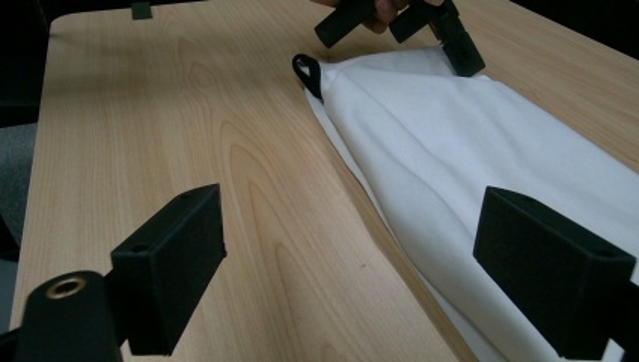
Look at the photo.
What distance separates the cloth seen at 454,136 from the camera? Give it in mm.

238 mm

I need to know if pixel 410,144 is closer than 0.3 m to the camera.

Yes

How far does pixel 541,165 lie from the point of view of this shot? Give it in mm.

220 mm

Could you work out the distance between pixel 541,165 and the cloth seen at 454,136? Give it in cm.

5.9 cm

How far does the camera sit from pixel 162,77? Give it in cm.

29.2 cm

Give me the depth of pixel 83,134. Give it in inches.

9.2 in

